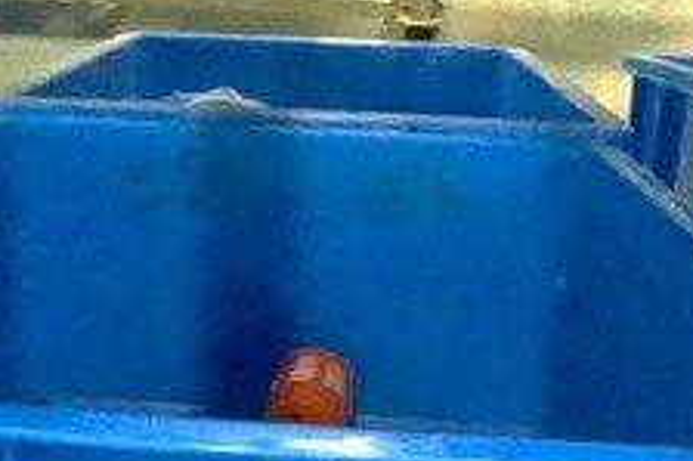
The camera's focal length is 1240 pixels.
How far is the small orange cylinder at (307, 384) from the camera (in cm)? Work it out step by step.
Real size: about 4.0 cm
Edge pixels: (272, 382), (349, 388)
Size in the image = sqrt((349 - 272)^2 + (388 - 382)^2) = 77 px
Depth = focal length * real size / size in the image = 1240 * 4.0 / 77 = 64.4 cm
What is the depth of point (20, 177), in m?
0.665
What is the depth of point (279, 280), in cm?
67.6
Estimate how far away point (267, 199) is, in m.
0.664
